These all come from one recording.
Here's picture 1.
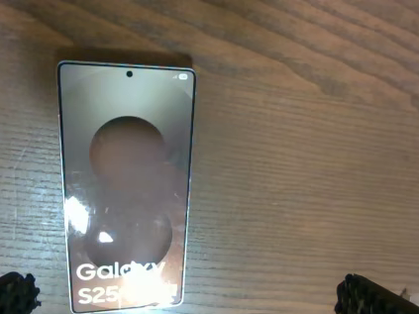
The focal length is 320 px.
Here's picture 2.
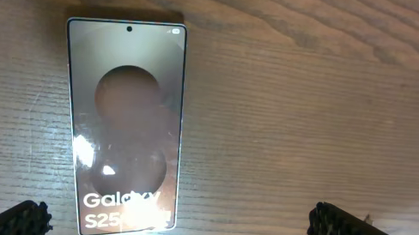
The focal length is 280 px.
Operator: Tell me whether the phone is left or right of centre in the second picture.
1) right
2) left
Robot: 2) left
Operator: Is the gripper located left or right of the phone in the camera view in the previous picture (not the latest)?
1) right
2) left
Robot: 1) right
